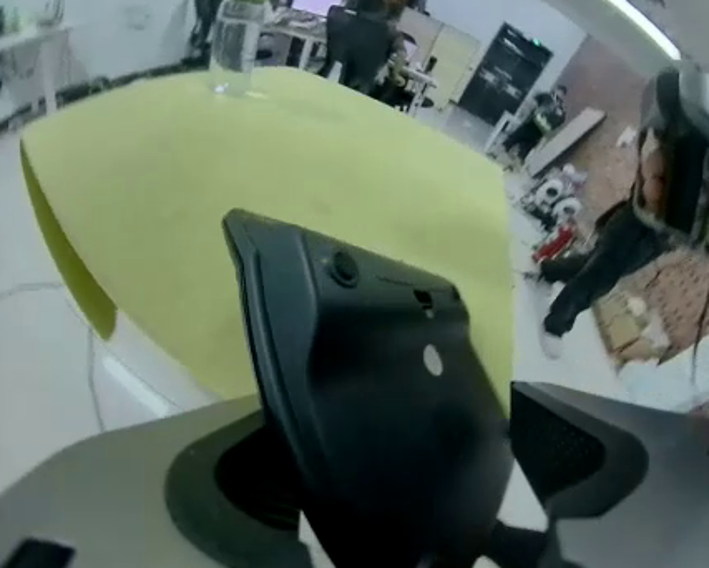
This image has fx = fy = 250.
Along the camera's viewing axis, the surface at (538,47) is 3.07 metres out.
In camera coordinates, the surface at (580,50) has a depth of 2.69 metres.
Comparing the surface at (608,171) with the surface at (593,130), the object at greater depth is the surface at (593,130).
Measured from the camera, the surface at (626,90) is 1.73 metres away.
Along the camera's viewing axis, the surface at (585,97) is 2.62 metres out.
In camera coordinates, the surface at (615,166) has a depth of 1.98 metres.
